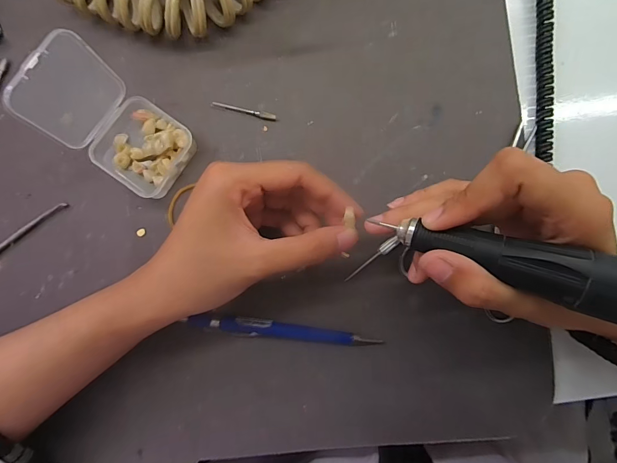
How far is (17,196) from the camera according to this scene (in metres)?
0.248

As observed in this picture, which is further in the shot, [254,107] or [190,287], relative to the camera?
[254,107]

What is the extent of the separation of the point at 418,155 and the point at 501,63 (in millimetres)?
92

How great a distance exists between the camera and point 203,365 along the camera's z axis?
238mm

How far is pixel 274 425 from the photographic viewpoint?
0.764 feet

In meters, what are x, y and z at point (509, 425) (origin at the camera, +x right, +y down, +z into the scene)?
(0.132, 0.127, 0.230)

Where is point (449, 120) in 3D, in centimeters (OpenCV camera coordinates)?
(10.1, -7.9, 25.0)

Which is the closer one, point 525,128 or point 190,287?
point 190,287

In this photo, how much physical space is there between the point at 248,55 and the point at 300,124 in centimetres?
6.7

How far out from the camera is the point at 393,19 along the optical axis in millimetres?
260

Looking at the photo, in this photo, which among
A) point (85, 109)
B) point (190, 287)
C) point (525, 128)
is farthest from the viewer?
point (525, 128)

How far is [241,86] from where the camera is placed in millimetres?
259

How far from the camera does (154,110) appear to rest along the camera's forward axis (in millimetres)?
247

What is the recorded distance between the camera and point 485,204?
14.7 cm

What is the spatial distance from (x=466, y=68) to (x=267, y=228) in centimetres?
18.5

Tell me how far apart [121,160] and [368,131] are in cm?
17.5

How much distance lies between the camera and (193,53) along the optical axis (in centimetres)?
26.2

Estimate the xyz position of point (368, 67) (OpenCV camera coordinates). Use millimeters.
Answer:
(44, -120, 257)

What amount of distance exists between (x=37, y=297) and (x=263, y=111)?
20.7 cm

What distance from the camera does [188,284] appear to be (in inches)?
7.48

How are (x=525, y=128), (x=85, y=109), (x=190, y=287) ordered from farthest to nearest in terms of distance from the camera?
(x=525, y=128) > (x=85, y=109) > (x=190, y=287)

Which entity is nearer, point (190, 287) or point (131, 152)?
point (190, 287)

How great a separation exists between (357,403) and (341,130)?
190mm
